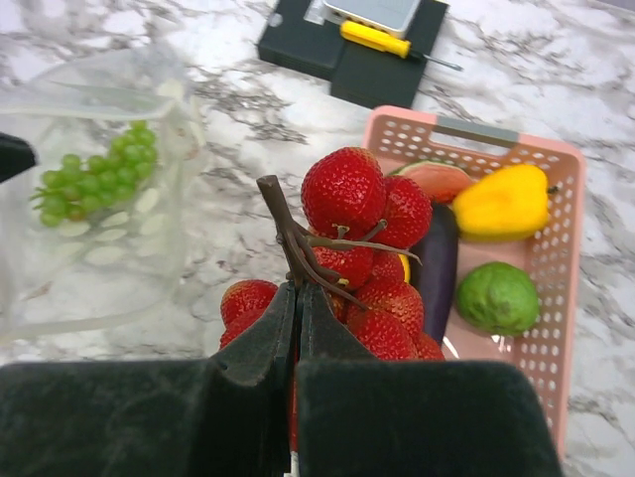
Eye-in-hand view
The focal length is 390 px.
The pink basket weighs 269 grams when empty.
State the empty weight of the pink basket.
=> The pink basket weighs 269 grams when empty.
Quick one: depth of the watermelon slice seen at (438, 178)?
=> 41 cm
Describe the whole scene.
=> A dark gripper holds a bunch of red, strawberry-like fruit on a brown stem above a marble-patterned surface. On the right, a pink basket holds colorful toy-like produce, including a yellow pepper and a dark eggplant, while a translucent white basket on the left holds green grapes. A yellow-handled tool and some black and silver items sit at the top.
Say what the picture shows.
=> The picture shows a gripper holding a bunch of red fruit over a marble-patterned surface, with baskets of produce on either side.
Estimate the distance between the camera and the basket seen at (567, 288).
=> 34 cm
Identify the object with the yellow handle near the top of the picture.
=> It looks like a screwdriver with a yellow handle and a metal shaft.
